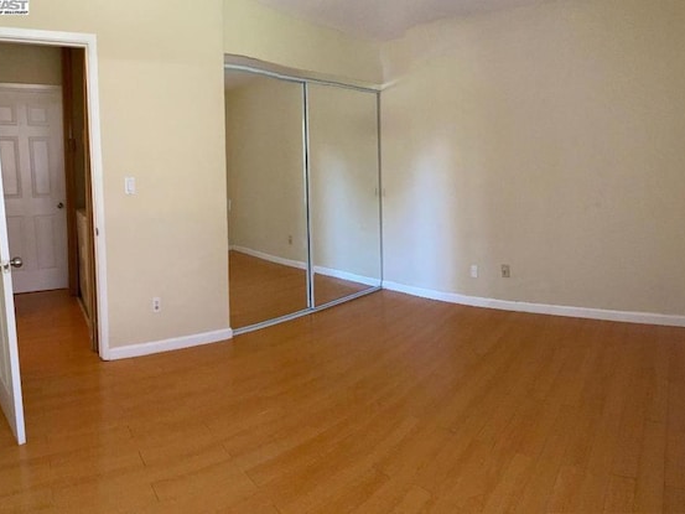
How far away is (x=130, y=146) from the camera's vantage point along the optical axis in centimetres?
372

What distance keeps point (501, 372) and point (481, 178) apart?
2215 mm

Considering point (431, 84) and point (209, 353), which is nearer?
point (209, 353)

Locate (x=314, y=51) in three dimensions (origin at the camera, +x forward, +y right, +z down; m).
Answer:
(4.80, -0.25, -1.83)

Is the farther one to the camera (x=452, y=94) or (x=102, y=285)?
(x=452, y=94)

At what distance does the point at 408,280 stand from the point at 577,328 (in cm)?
190

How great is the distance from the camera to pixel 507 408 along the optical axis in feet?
9.96

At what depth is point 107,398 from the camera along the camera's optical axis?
3206mm

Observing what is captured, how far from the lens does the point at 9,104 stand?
5.68 metres

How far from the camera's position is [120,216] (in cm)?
374

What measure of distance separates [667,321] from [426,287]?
218cm

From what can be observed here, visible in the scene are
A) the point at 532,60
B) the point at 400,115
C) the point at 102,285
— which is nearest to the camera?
the point at 102,285

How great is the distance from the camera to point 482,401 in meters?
3.13

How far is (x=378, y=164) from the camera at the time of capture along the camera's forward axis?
234 inches

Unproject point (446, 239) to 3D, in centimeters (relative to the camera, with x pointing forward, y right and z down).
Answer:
(548, 105, -18)

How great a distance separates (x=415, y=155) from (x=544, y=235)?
1554 millimetres

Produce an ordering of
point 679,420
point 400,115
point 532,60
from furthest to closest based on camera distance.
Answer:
point 400,115 > point 532,60 > point 679,420

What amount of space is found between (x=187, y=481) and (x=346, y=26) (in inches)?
164

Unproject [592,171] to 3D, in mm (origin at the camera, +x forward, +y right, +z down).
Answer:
(4620, 2126, -726)

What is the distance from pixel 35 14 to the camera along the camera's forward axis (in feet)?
10.8

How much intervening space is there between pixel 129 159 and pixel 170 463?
2.16 m

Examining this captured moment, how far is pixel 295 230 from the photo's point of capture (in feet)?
16.7
